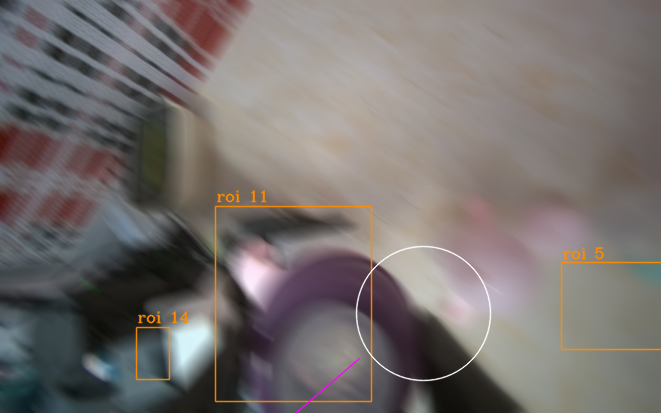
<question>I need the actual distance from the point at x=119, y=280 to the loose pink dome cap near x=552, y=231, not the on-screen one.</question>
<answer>17.3 inches.</answer>
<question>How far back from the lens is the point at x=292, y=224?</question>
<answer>7.4 inches.</answer>
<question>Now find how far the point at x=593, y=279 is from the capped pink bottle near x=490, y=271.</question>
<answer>10.1 inches.</answer>
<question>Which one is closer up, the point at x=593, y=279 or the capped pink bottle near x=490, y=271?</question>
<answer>The capped pink bottle near x=490, y=271.</answer>
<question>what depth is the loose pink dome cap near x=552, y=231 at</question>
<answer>11.1 inches.</answer>
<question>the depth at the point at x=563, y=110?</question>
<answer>13.3 inches.</answer>
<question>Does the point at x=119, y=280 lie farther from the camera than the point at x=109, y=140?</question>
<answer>No.</answer>
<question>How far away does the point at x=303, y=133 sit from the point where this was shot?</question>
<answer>17.1 inches.</answer>
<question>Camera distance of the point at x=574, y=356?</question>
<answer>11.7 inches.</answer>
